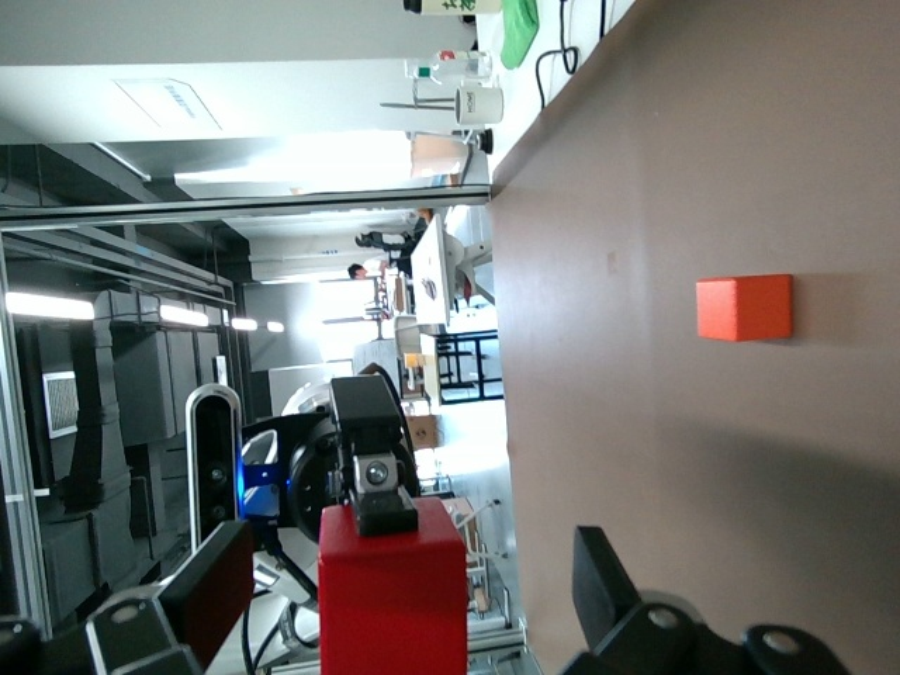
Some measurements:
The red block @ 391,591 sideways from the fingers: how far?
1.0 cm to the left
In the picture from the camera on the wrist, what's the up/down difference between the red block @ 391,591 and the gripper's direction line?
2.6 cm down
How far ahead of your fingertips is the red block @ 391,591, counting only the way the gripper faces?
1.3 cm
